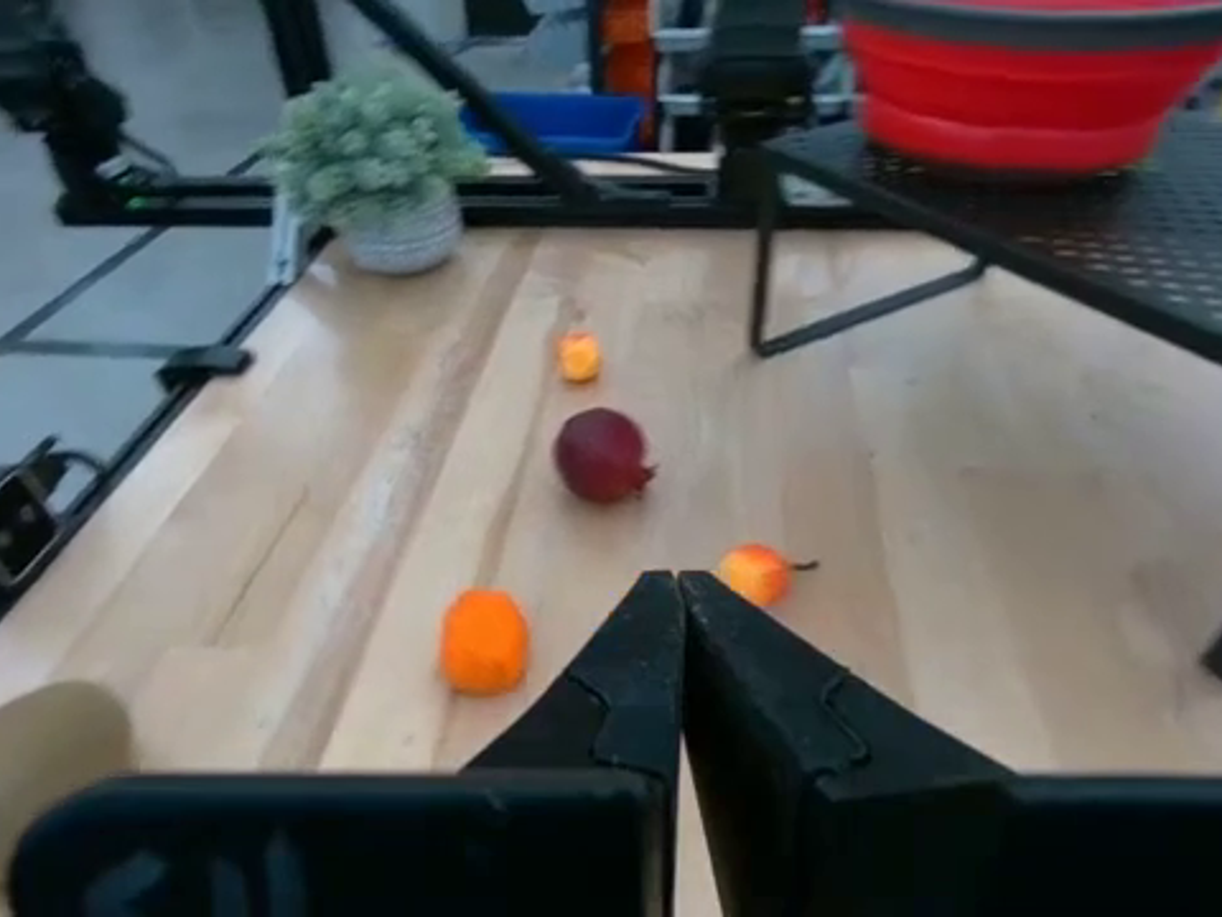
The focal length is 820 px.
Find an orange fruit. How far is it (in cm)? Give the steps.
Pixel: (482, 635)
Endpoints: (484, 592), (484, 694)
Size in the image = 694 − 592 = 102 px
Actual size ≈ 4.2 cm
Distance = focal length × actual size ÷ size in the image = 820 × 4.2 ÷ 102 = 33.8 cm
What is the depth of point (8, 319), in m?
2.506
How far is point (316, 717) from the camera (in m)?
0.343
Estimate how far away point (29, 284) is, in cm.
268.9
